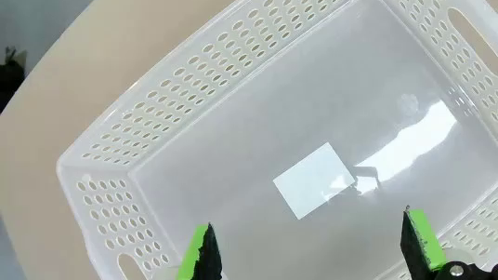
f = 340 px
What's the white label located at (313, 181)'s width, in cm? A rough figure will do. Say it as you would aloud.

three centimetres

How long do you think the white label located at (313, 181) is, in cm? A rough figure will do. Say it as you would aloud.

five centimetres

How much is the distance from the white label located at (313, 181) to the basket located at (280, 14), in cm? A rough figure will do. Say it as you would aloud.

twelve centimetres

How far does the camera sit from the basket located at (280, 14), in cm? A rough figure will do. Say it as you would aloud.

twenty-two centimetres

